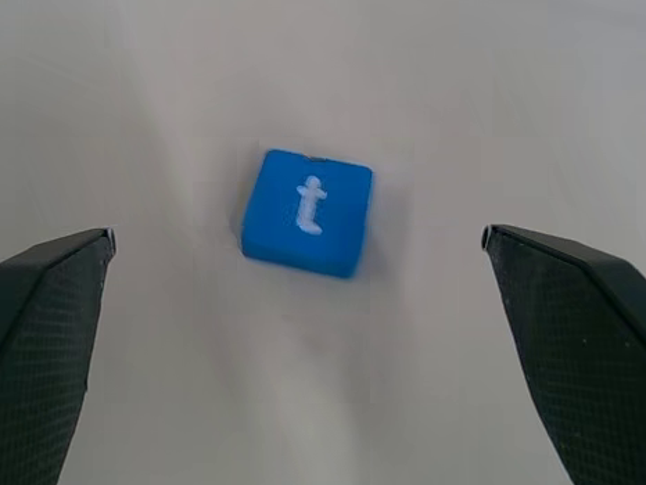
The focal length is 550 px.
Teleop here, how wide is the blue block so I can set the jaws?
1.3 in
At what distance from the camera does the blue block appear?
5.9 in
